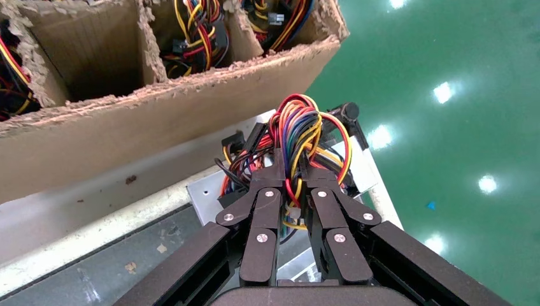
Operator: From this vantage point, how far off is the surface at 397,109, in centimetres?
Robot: about 187.3 centimetres
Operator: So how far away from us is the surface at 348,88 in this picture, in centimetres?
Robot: about 174.5 centimetres
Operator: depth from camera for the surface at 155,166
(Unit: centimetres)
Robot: about 47.8 centimetres
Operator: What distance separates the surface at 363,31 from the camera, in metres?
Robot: about 1.853 metres
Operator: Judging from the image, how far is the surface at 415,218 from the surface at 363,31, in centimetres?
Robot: about 128.6 centimetres
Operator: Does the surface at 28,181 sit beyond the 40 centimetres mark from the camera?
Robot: no
